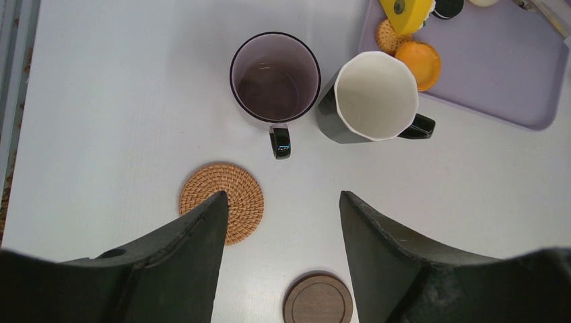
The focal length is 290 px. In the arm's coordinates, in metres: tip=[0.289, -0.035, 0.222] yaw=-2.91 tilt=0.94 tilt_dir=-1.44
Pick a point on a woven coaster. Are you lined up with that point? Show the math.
Woven coaster: at (217, 177)
Spot straight below the gripper: (260, 186)
Offset right in the picture ≈ -0.053 m
Offset up in the picture ≈ 0.010 m
Picture right, in the arm's axes = (cos(yaw), sin(yaw)) = (cos(-2.91), sin(-2.91)) = (-0.973, -0.230)
Picture up, in the arm's axes = (-sin(yaw), cos(yaw)) = (0.230, -0.973)
Move = offset right * picture right + offset up * picture up = -0.053 * (-0.973, -0.230) + 0.010 * (0.230, -0.973) = (0.054, 0.002) m
New position = tip + move = (0.289, -0.035) + (0.054, 0.002) = (0.343, -0.033) m
Distance to move = sqrt(0.054^2 + 0.002^2) = 0.054 m
Lined up (within 0.02 m)? 0.054 >= 0.02, so no
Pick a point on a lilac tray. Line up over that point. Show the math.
Lilac tray: at (500, 47)
Spot straight below the gripper: (260, 186)
Offset right in the picture ≈ 0.343 m
Offset up in the picture ≈ 0.196 m
Picture right, in the arm's axes = (cos(yaw), sin(yaw)) = (cos(-2.91), sin(-2.91)) = (-0.973, -0.230)
Picture up, in the arm's axes = (-sin(yaw), cos(yaw)) = (0.230, -0.973)
Move = offset right * picture right + offset up * picture up = 0.343 * (-0.973, -0.230) + 0.196 * (0.230, -0.973) = (-0.289, -0.270) m
New position = tip + move = (0.289, -0.035) + (-0.289, -0.270) = (0.000, -0.305) m
Distance to move = sqrt((-0.289)^2 + (-0.270)^2) = 0.396 m
Lined up before the move (within 0.02 m)? 0.396 >= 0.02, so no
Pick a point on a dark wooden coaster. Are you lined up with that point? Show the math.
Dark wooden coaster: at (318, 303)
Spot straight below the gripper: (260, 186)
Offset right in the picture ≈ 0.073 m
Offset up in the picture ≈ -0.149 m
Picture right, in the arm's axes = (cos(yaw), sin(yaw)) = (cos(-2.91), sin(-2.91)) = (-0.973, -0.230)
Picture up, in the arm's axes = (-sin(yaw), cos(yaw)) = (0.230, -0.973)
Move = offset right * picture right + offset up * picture up = 0.073 * (-0.973, -0.230) + (-0.149) * (0.230, -0.973) = (-0.105, 0.128) m
New position = tip + move = (0.289, -0.035) + (-0.105, 0.128) = (0.184, 0.093) m
Distance to move = sqrt((-0.105)^2 + 0.128^2) = 0.166 m
Lined up (within 0.02 m)? 0.166 >= 0.02, so no
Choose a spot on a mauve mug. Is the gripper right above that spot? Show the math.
Mauve mug: at (274, 66)
Spot straight below the gripper: (260, 186)
Offset right in the picture ≈ 0.015 m
Offset up in the picture ≈ 0.145 m
Picture right, in the arm's axes = (cos(yaw), sin(yaw)) = (cos(-2.91), sin(-2.91)) = (-0.973, -0.230)
Picture up, in the arm's axes = (-sin(yaw), cos(yaw)) = (0.230, -0.973)
Move = offset right * picture right + offset up * picture up = 0.015 * (-0.973, -0.230) + 0.145 * (0.230, -0.973) = (0.019, -0.145) m
New position = tip + move = (0.289, -0.035) + (0.019, -0.145) = (0.308, -0.180) m
Distance to move = sqrt(0.019^2 + (-0.145)^2) = 0.146 m
Lined up (within 0.02 m)? 0.146 >= 0.02, so no
